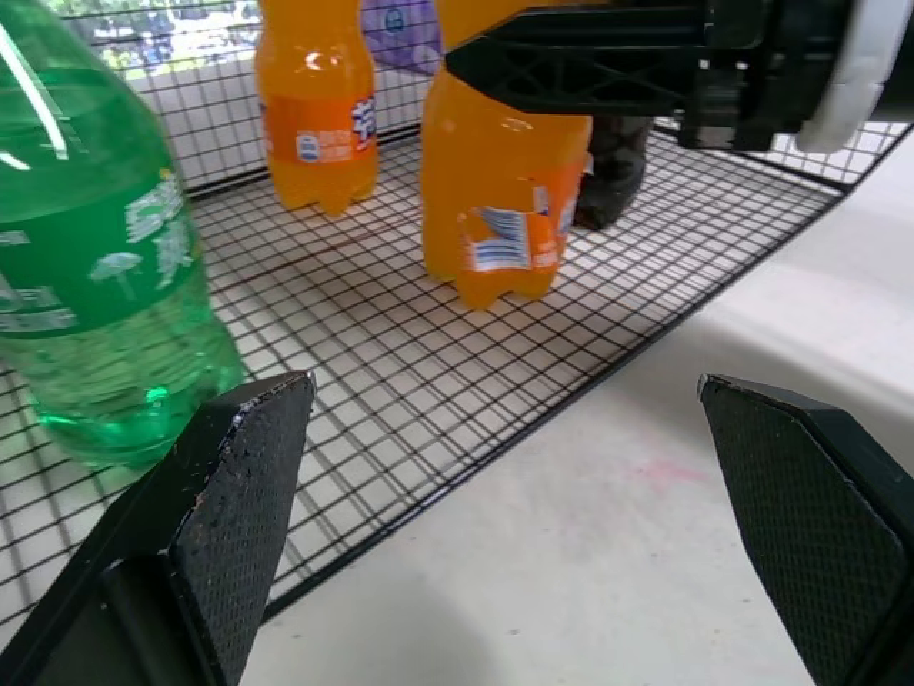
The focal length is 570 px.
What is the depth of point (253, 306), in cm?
26.6
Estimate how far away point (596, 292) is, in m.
0.271
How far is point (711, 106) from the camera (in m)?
0.143
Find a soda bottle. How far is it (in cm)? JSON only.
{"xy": [503, 167], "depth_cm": 20.6}
